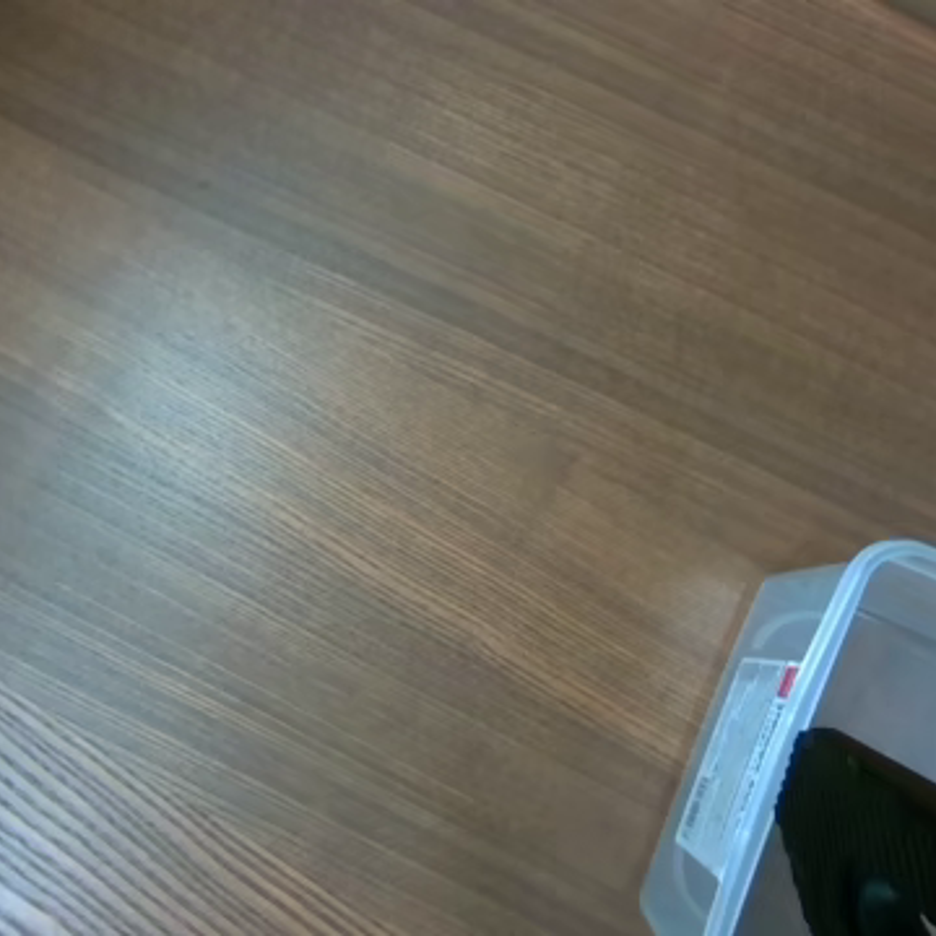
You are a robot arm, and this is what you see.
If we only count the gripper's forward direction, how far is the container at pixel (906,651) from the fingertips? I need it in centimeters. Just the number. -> 23.3
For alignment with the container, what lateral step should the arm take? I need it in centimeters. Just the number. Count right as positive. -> +23.3
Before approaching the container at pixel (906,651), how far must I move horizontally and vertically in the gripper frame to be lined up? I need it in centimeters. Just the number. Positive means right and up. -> +23.3, -16.7
